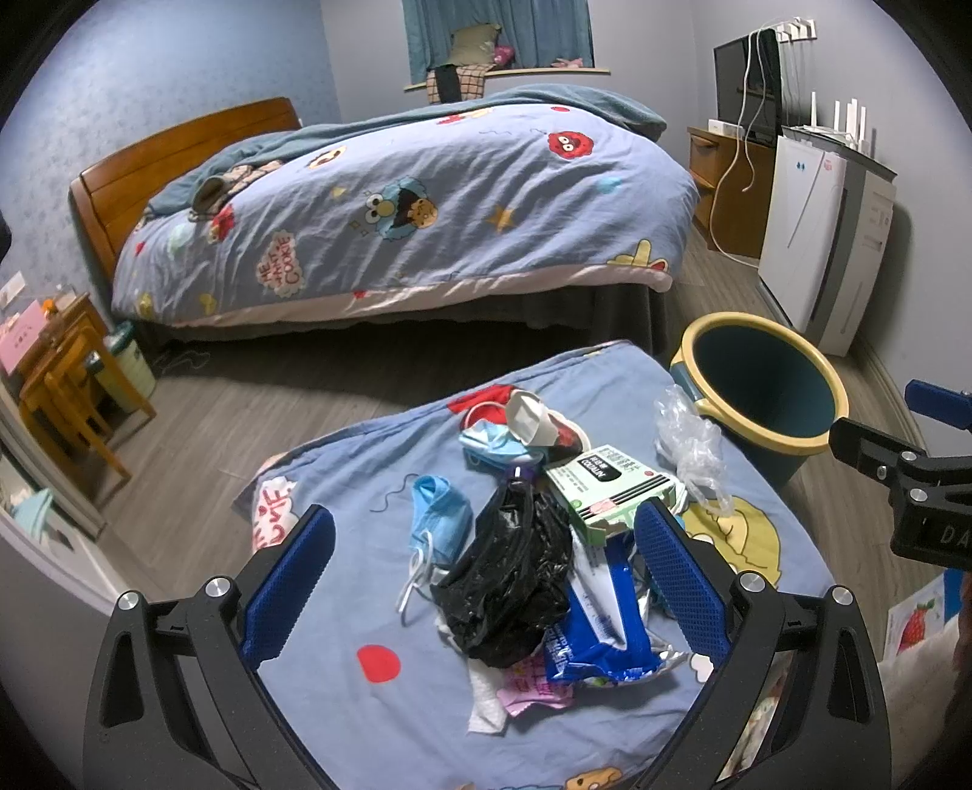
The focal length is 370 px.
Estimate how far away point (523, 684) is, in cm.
20.6
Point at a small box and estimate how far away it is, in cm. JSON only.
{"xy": [602, 487], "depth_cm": 26.9}
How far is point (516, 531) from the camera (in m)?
0.235
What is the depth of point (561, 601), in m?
0.221
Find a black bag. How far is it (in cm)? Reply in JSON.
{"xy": [504, 590], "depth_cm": 18.4}
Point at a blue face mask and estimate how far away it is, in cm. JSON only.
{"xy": [487, 442], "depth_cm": 36.4}
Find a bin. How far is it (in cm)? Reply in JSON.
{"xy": [751, 374], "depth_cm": 50.1}
